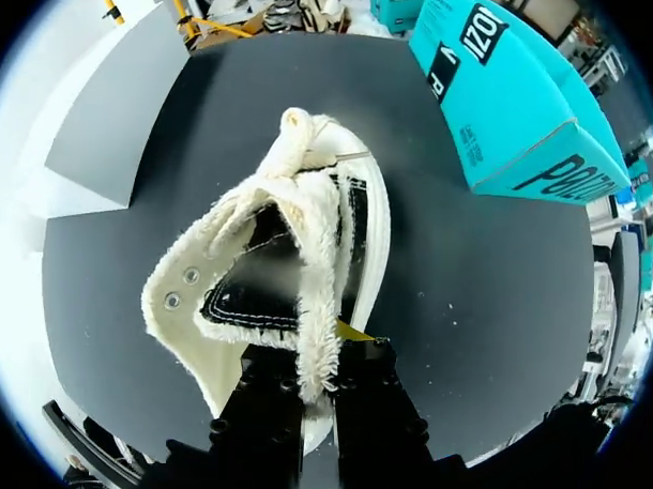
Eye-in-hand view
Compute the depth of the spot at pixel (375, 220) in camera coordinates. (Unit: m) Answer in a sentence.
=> Looking through the camera, the spot at pixel (375, 220) is about 0.131 meters away.
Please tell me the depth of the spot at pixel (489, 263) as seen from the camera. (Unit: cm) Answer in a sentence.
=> The spot at pixel (489, 263) has a depth from the camera of 20.0 centimeters.
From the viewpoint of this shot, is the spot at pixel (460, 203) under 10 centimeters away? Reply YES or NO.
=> NO.
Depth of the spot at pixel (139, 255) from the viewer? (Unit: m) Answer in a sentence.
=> In camera coordinates, the spot at pixel (139, 255) has a depth of 0.190 meters.
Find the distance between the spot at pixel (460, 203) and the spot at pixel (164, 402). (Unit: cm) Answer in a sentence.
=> The Euclidean distance from the spot at pixel (460, 203) to the spot at pixel (164, 402) measures 40.6 centimeters.
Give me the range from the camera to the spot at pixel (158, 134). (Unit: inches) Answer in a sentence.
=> The estimated depth of the spot at pixel (158, 134) from the camera is 8.4 inches.
